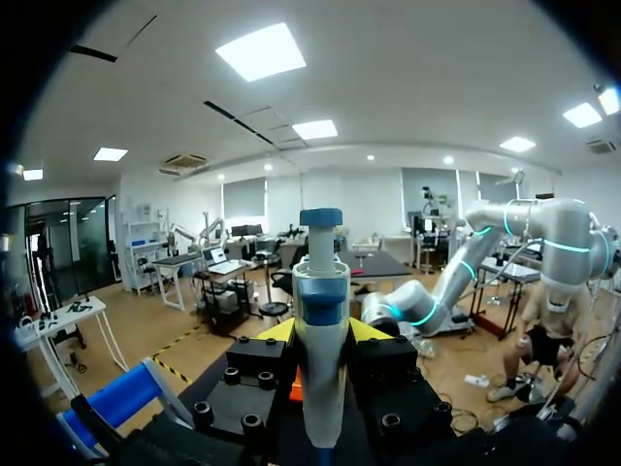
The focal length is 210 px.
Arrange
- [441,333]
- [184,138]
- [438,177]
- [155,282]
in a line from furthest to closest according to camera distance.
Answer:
[438,177]
[155,282]
[184,138]
[441,333]

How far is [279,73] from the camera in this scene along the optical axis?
1389 millimetres

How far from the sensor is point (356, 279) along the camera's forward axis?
1712 mm

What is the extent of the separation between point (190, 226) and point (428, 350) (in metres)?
5.773

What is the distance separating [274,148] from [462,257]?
376.7cm

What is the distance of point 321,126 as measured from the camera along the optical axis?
2650 mm

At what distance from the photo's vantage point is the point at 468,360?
128.7 centimetres

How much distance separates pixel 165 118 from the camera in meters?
1.614

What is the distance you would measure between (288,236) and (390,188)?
2.792 metres

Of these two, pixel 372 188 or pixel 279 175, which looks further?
pixel 279 175

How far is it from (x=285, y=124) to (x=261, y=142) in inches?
30.88

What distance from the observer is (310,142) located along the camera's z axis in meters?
3.403

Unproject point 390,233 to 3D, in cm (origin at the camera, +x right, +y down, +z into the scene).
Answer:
(177.3, -24.6, 504.8)

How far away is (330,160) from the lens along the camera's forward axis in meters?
4.340

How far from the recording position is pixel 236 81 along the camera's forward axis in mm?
1377

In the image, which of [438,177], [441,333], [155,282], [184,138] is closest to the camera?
[441,333]

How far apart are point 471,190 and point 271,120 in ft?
17.204

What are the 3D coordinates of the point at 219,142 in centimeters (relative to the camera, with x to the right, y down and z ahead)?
(-166.0, -166.0, 280.2)

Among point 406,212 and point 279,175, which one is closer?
point 406,212

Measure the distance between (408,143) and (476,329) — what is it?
3.194 meters

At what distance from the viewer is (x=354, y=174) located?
4.980 m

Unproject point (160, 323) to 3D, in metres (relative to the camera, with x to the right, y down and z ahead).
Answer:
(-2.196, 1.104, 2.029)

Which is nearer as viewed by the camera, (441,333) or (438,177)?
(441,333)
